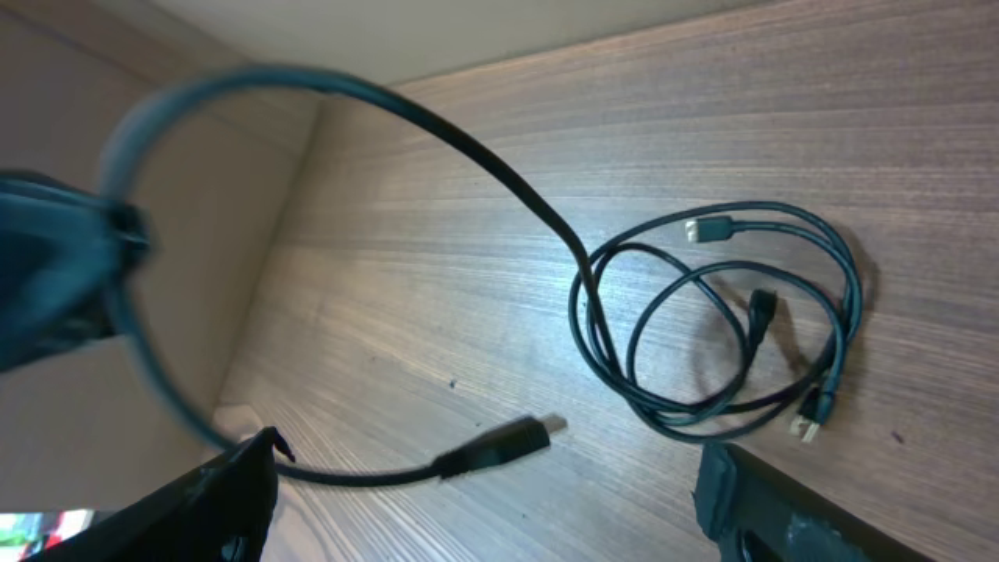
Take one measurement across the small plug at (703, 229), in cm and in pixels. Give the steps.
True size: about 3.3 cm
Edges: (686, 232), (732, 226)
Apparent size = sqrt((732 - 686)^2 + (232 - 226)^2) = 46 px
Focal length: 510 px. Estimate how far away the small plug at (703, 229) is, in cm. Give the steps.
Distance = focal length * true size / apparent size = 510 * 3.3 / 46 = 36.6 cm
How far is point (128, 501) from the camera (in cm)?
82.5
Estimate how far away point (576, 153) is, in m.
0.49
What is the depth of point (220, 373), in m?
0.90
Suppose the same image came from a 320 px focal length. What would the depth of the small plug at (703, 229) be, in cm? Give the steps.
Distance = focal length * true size / apparent size = 320 * 3.3 / 46 = 23.0 cm
